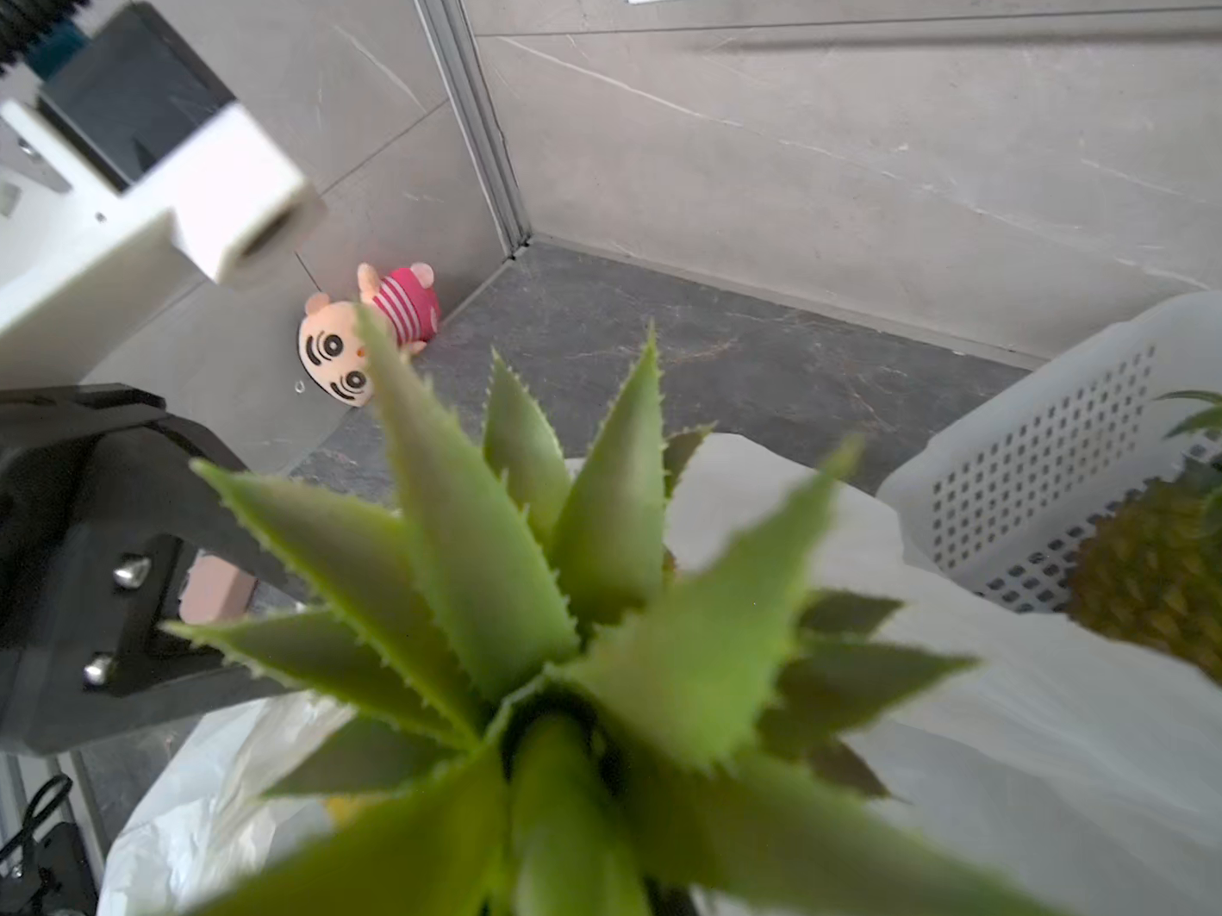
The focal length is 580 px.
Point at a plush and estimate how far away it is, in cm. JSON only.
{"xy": [399, 298], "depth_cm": 69.2}
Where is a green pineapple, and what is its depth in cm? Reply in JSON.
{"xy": [589, 747], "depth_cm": 8.1}
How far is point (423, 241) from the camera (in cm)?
75.0
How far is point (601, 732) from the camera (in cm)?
8.2
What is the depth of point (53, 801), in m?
0.462
